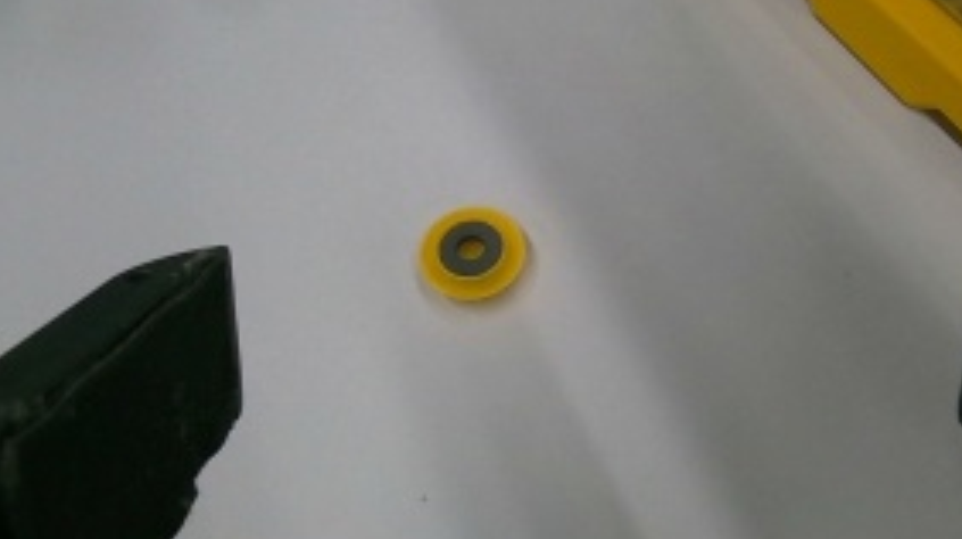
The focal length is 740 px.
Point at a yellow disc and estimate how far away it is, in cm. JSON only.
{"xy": [472, 250], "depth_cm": 21.3}
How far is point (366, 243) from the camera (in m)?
0.219
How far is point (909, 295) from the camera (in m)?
0.198
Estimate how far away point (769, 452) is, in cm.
17.9
